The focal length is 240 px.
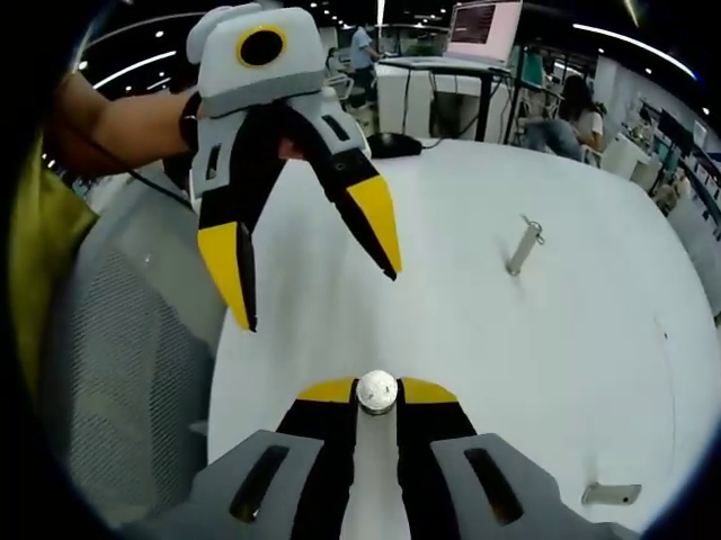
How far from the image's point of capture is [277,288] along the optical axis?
224 mm

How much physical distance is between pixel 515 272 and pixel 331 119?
0.214m

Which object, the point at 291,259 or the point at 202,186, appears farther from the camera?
the point at 291,259

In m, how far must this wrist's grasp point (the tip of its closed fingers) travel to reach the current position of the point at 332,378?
0.059

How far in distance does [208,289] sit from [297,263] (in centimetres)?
10.9

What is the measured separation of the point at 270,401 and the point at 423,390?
13.0 cm

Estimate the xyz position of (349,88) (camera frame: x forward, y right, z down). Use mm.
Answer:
(1989, -228, -2009)

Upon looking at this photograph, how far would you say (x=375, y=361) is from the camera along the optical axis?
0.177 metres

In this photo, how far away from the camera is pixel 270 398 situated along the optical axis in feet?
0.525

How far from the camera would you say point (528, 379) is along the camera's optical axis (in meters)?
0.153

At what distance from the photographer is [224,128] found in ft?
0.325

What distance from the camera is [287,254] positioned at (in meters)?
0.250

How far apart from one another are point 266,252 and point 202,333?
118 mm

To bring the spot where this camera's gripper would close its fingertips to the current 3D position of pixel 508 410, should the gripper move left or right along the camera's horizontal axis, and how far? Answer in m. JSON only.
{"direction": "right", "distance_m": 0.102}

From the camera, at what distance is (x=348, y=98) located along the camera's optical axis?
7.275 ft

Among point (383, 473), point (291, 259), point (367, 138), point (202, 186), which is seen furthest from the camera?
point (367, 138)

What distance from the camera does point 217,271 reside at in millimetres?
85

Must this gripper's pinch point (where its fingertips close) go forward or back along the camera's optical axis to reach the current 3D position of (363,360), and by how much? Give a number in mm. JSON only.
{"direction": "forward", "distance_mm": 53}

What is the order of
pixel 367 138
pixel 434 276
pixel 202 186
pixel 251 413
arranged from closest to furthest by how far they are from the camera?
pixel 202 186
pixel 251 413
pixel 434 276
pixel 367 138

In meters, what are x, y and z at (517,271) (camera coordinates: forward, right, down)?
(0.212, 0.150, -0.003)

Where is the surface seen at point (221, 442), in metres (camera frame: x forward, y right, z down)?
(0.133, -0.125, 0.140)

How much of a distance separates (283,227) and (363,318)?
0.526ft

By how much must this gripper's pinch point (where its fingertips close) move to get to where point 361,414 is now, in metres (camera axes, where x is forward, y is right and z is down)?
(0.026, -0.011, 0.039)

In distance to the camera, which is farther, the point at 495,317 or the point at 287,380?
the point at 495,317

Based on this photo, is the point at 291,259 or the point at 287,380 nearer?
the point at 287,380

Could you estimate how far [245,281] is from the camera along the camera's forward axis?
0.291ft

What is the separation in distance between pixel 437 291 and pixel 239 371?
0.192 m
